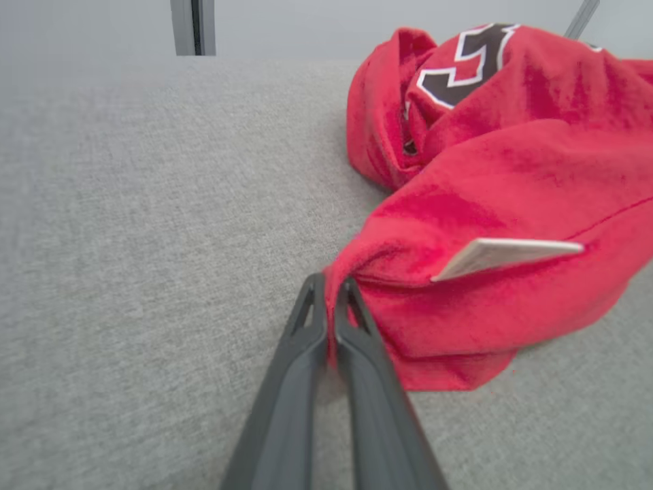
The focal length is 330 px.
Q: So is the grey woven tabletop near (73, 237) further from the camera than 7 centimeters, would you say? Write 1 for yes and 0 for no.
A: 1
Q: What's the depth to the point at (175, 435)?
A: approximately 9.2 centimeters
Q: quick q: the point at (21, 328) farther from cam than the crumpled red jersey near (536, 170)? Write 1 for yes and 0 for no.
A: 0
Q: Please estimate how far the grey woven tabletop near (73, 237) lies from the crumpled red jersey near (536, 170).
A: approximately 17.8 centimeters
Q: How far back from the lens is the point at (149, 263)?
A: approximately 12.7 centimeters
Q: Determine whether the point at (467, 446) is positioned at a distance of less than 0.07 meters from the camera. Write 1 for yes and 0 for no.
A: 0
